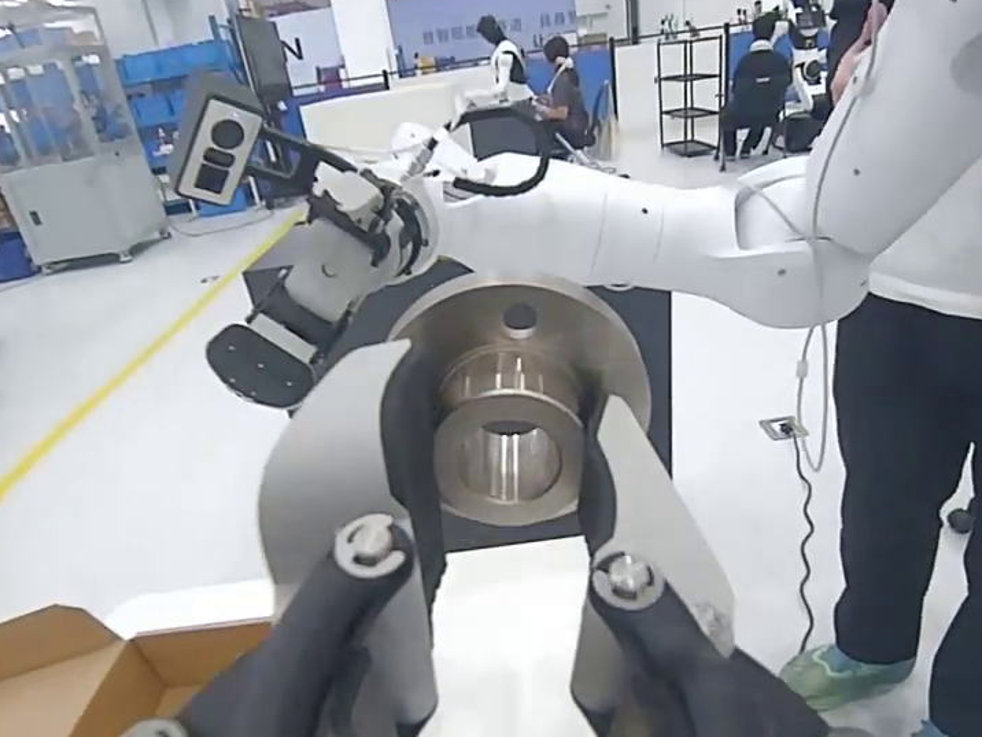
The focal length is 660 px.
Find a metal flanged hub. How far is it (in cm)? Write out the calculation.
Pixel: (517, 360)
Edges: (494, 278), (568, 511)
Size in the image = √((568 − 494)² + (511 − 278)²) = 244 px
Physical size ≈ 5.0 cm
Depth = focal length × physical size ÷ size in the image = 660 × 5.0 ÷ 244 = 13.5 cm
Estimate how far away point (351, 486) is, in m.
0.100
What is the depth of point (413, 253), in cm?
43.6
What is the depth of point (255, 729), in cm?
7.0
